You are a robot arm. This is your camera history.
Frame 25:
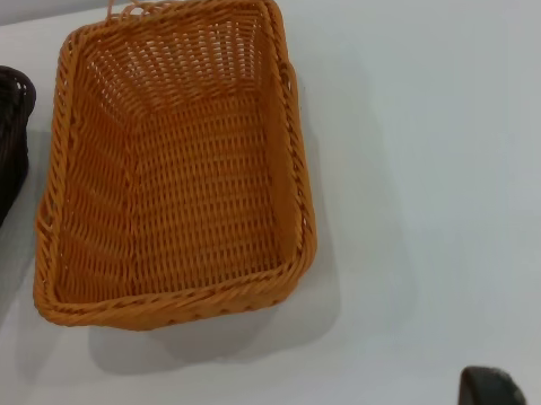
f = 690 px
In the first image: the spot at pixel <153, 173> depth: 64.7 centimeters
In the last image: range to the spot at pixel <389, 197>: 57.3 centimeters
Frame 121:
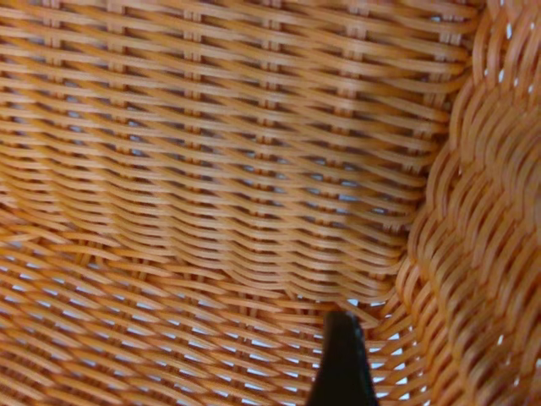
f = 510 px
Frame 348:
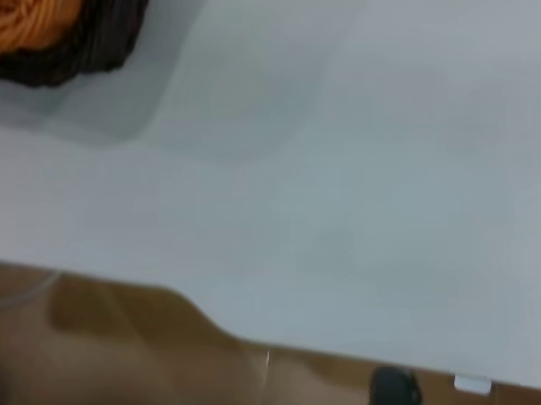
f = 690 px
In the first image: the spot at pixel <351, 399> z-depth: 48.6 centimeters
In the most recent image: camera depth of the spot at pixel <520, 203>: 43.7 centimeters
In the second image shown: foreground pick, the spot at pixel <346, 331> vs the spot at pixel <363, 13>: The spot at pixel <346, 331>
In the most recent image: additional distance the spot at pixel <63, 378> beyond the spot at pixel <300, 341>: 108.4 centimeters
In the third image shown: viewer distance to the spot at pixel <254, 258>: 45.5 centimeters
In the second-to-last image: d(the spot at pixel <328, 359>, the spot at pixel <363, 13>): 10.2 centimeters
